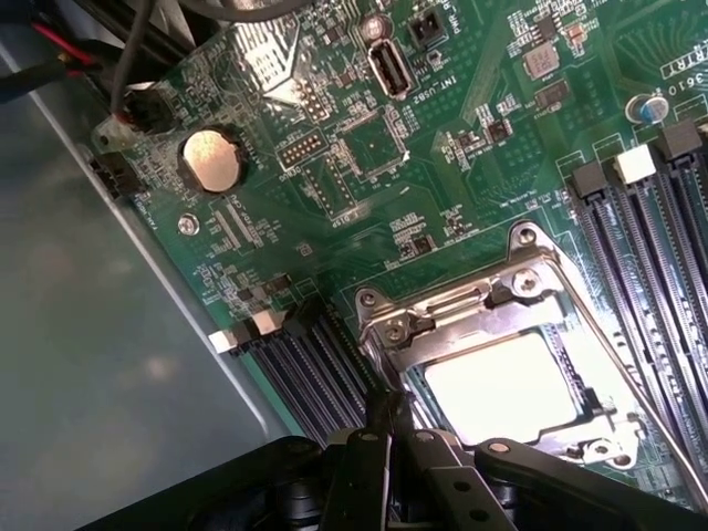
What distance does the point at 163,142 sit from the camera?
0.485ft

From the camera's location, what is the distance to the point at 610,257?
0.128 meters

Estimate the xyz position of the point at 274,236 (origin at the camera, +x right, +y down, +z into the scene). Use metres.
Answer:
(-0.028, -0.012, 0.153)

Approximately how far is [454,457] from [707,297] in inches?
3.63

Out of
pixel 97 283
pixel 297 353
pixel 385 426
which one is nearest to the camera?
pixel 385 426

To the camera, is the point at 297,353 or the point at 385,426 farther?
the point at 297,353

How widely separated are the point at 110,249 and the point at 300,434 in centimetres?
10.5

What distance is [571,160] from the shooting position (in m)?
0.123

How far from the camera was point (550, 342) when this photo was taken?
14.1 cm

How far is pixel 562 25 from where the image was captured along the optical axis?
0.363ft

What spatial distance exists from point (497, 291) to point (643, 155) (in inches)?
2.21

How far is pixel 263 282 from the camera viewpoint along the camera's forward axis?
161 millimetres

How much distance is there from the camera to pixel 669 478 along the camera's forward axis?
6.19 inches

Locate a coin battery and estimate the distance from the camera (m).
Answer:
[210,160], 0.141 m

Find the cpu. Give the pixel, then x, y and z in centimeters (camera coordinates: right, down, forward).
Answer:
(498, 382), at (4.9, 3.8, 14.7)

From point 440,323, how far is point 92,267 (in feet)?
0.377

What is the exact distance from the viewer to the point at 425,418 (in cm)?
16.5

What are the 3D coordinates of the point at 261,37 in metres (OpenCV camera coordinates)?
(-0.027, -0.069, 0.128)
